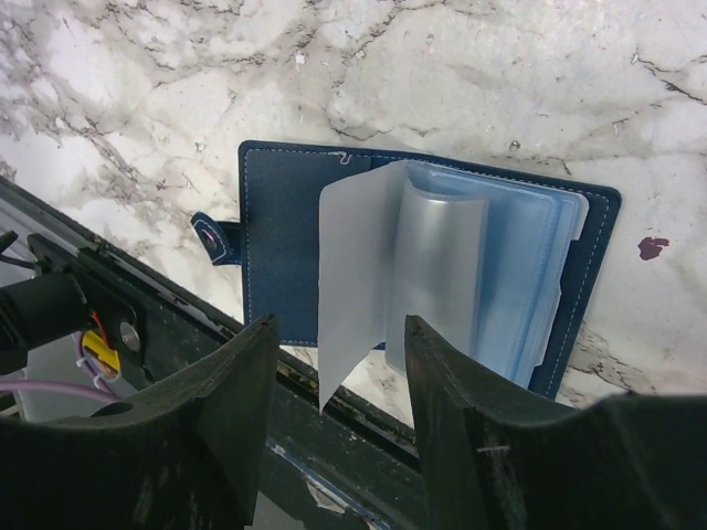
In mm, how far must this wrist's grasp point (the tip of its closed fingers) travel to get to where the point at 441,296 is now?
53

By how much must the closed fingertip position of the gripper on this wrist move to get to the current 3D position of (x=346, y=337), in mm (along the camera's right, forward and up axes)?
(1, 45, -12)

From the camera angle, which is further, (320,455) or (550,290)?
(320,455)

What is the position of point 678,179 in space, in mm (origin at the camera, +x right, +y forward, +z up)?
(106, 141, 29)

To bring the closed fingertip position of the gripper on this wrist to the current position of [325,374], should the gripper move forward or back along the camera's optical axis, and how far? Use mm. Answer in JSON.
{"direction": "forward", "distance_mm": 42}

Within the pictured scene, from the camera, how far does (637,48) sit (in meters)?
0.136

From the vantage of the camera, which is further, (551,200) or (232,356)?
(551,200)

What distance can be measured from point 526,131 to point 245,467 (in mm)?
147

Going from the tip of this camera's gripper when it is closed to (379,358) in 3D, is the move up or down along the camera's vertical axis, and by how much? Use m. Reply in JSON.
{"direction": "down", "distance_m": 0.031}

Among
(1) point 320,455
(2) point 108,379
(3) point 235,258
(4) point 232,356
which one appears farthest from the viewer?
(2) point 108,379

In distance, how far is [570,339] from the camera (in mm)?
174

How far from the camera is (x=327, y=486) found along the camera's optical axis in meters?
0.306

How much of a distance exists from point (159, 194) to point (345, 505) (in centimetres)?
25.6

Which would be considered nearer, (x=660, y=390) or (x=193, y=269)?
(x=660, y=390)

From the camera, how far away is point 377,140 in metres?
0.199

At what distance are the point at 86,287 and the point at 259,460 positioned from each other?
0.372 metres

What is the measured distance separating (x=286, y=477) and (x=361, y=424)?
99 millimetres

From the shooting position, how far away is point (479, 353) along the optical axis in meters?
0.189

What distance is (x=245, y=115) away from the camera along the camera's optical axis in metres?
0.239

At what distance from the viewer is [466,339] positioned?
0.604 feet

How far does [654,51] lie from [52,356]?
676 mm

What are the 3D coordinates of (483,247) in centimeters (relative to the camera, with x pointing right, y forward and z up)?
(4.9, 16.8, 0.8)

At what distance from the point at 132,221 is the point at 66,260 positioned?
0.136m

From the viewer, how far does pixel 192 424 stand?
0.073 meters

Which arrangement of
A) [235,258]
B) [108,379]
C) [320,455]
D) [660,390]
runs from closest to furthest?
[660,390] → [235,258] → [320,455] → [108,379]

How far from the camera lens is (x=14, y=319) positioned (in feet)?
1.206

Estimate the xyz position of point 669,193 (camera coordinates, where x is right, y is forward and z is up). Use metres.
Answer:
(0.105, 0.144, 0.025)
